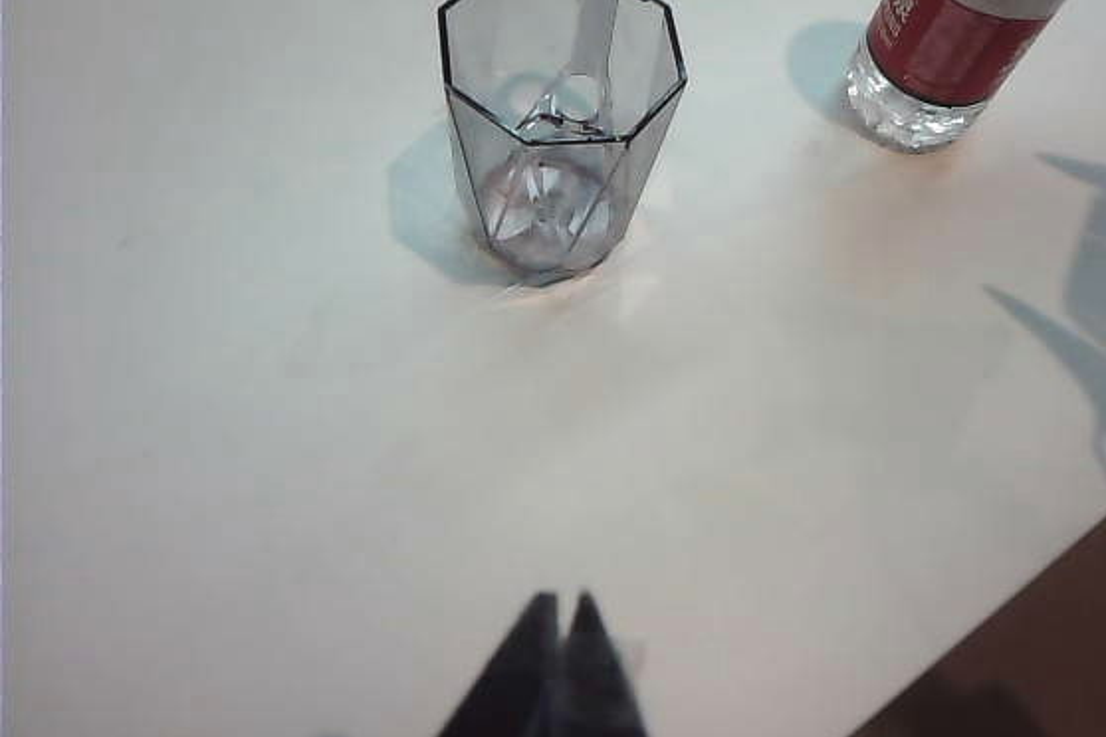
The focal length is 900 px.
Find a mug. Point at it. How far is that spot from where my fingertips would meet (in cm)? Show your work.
Where the fingertips would meet: pixel (563, 630), depth ≈ 9.5 cm
Mug: pixel (559, 109), depth ≈ 37.7 cm
Ahead = object depth - fingertip depth = 37.7 - 9.5 = 28.2 cm
Right of the fingertips ≈ -2.9 cm
Down from the fingertips ≈ -10.5 cm
Straight-line distance = √(ahead² + right² + down²) = √(28.2² + (-2.9)² + (-10.5)²) = 30.2 cm
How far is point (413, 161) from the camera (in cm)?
37.9
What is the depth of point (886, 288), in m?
0.388
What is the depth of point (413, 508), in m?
0.314
